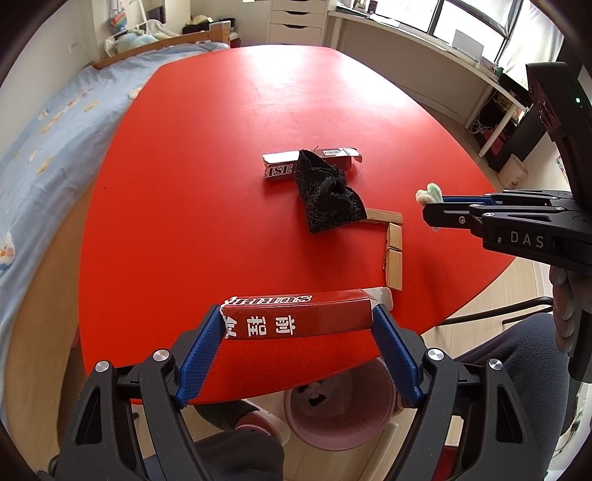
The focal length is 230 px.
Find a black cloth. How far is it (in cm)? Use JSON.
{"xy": [332, 204], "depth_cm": 14.3}
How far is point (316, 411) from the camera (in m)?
0.470
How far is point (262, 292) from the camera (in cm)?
14.8
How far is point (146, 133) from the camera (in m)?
0.219
